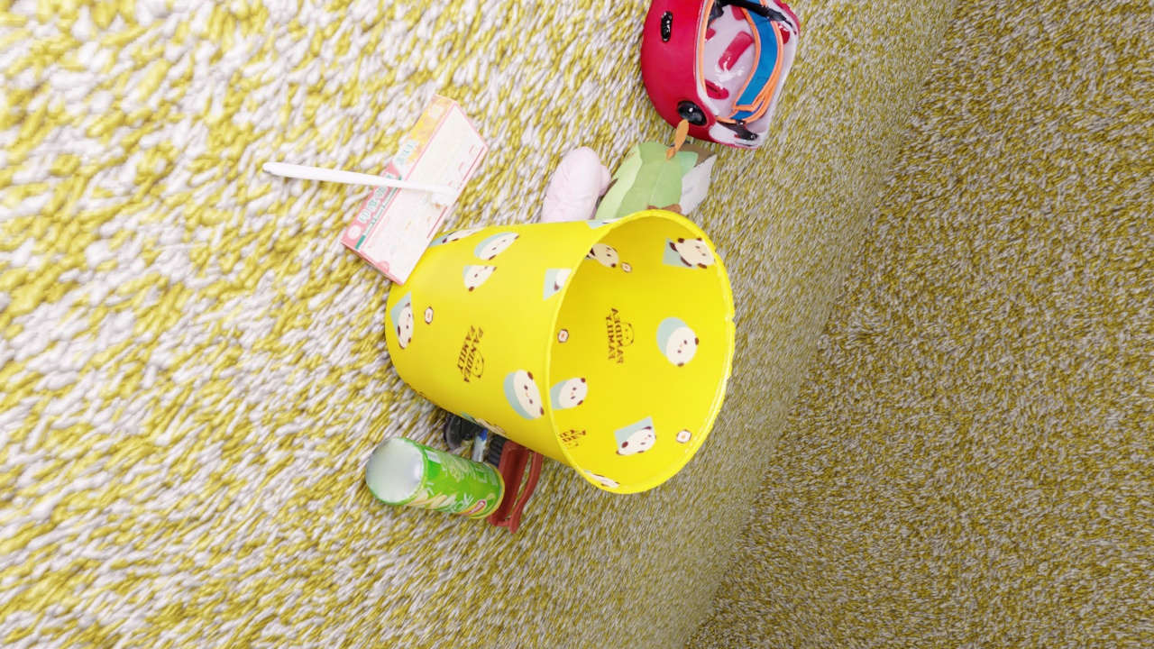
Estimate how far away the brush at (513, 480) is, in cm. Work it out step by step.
Edges: (524, 446), (504, 526)
Physical span across the line of sight ≈ 11.2 cm
Apparent span = √((524 - 504)² + (526 - 446)²) = 82 px
Focal length ≈ 830 px
Distance = focal length × physical span / apparent span = 830 × 11.2 / 82 = 113.4 cm
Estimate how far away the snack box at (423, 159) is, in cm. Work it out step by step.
Edges: (464, 112), (368, 263)
Physical span across the line of sight ≈ 15.9 cm
Apparent span = √((464 - 368)² + (263 - 112)²) = 179 px
Distance = focal length × physical span / apparent span = 830 × 15.9 / 179 = 73.7 cm
